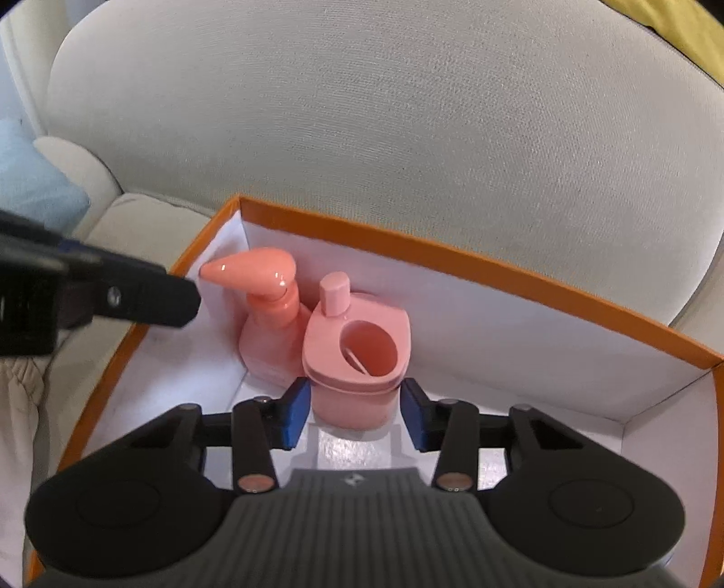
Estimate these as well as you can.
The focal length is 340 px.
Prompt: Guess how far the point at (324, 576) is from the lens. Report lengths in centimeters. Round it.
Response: I'd say 3 cm.

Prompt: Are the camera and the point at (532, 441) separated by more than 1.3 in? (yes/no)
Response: Yes

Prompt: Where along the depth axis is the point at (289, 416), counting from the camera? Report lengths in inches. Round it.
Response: About 4 in.

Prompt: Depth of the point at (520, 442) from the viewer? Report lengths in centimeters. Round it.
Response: Its depth is about 7 cm.

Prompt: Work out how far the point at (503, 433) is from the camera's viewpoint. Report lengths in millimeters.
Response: Depth: 82 mm.

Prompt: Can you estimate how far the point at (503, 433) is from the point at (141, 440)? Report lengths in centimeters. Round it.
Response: They're about 9 cm apart.

